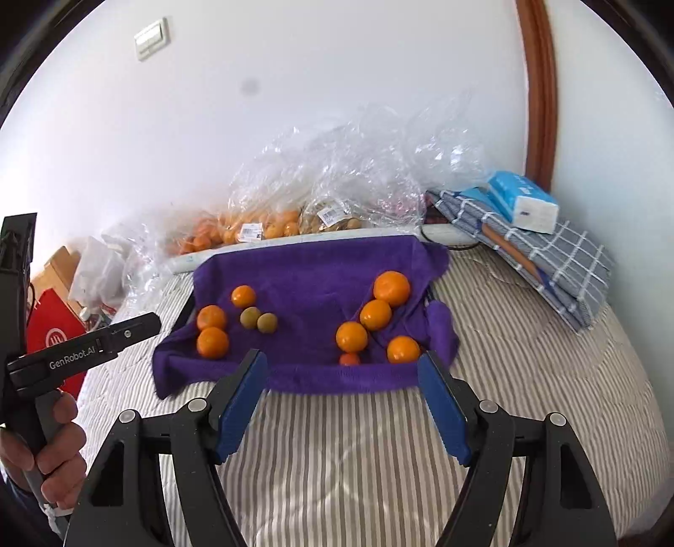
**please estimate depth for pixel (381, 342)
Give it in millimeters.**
266 millimeters

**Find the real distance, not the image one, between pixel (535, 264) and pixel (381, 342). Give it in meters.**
0.221 meters

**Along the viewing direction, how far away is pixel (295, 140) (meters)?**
0.428 meters

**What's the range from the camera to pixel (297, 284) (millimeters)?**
355 millimeters

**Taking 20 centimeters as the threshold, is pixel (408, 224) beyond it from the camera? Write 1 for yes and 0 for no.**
1

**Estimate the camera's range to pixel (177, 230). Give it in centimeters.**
42.7 centimeters

